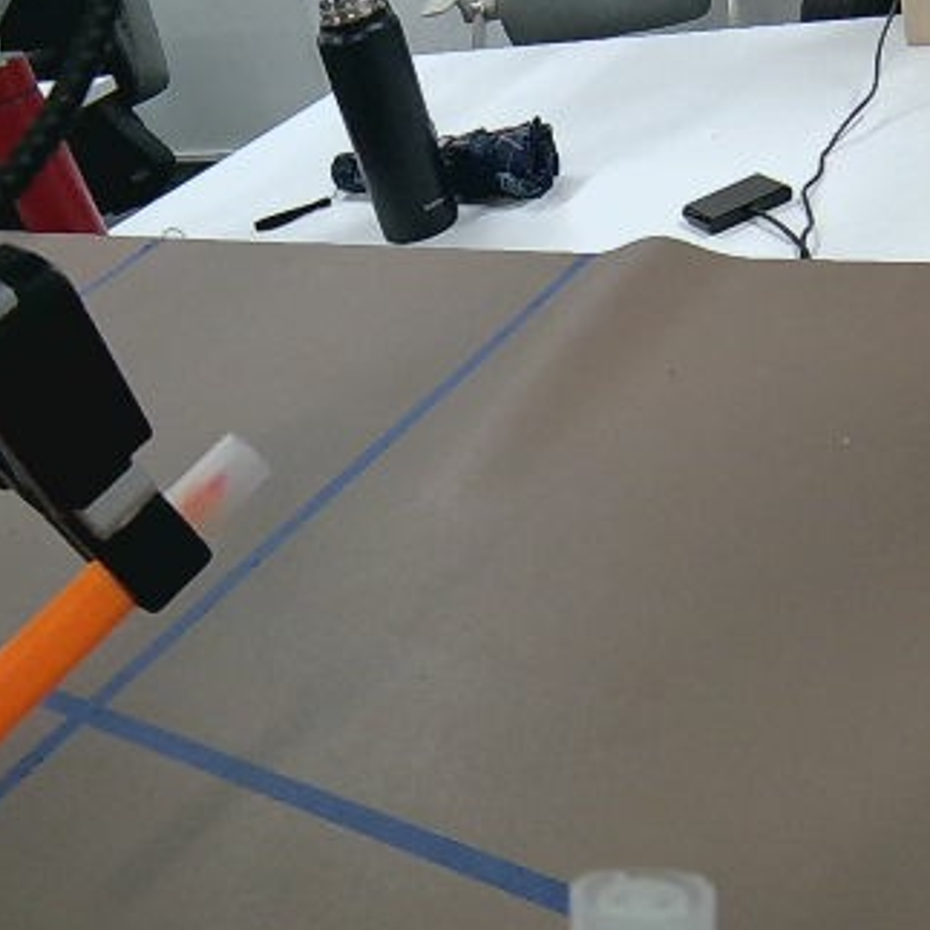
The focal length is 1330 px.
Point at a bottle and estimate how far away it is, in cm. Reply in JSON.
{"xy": [364, 47], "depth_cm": 107.0}
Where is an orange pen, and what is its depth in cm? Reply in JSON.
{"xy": [61, 634], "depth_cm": 29.8}
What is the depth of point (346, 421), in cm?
69.4
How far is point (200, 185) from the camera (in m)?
1.462
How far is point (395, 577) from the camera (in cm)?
56.8
